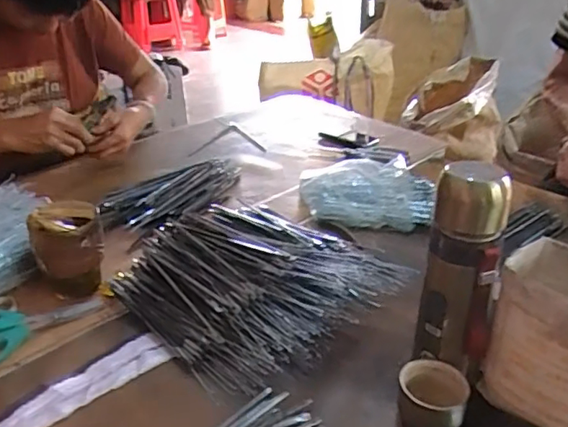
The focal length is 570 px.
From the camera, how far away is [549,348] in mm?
504

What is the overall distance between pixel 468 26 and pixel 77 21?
207.9 cm

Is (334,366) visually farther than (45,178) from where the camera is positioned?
No

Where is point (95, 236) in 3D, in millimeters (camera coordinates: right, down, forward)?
(-237, 29, 709)

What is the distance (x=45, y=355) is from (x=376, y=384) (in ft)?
1.233

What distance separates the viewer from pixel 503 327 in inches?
21.10

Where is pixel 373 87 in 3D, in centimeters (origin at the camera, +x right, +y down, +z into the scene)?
(29.0, -41.0, 184.7)

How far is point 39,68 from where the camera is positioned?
1.077m

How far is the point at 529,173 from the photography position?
137.8 cm

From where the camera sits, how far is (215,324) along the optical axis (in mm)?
629

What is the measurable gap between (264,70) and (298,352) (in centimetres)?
124.0

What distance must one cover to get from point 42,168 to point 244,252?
2.072 feet

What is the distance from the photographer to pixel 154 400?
59.4cm

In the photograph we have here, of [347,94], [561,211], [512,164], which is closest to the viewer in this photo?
[561,211]

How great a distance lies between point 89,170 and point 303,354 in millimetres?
685

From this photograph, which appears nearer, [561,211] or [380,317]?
[380,317]

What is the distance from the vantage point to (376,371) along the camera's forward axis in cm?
63.4

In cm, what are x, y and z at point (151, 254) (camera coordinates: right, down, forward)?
(-16.9, 5.2, 72.2)

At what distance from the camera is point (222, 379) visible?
60.5 cm

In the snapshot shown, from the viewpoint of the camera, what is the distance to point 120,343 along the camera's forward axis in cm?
65.1

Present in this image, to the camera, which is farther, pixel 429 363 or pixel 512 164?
pixel 512 164

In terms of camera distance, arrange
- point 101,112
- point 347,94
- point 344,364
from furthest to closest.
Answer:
point 347,94
point 101,112
point 344,364

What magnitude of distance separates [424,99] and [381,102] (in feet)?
0.738
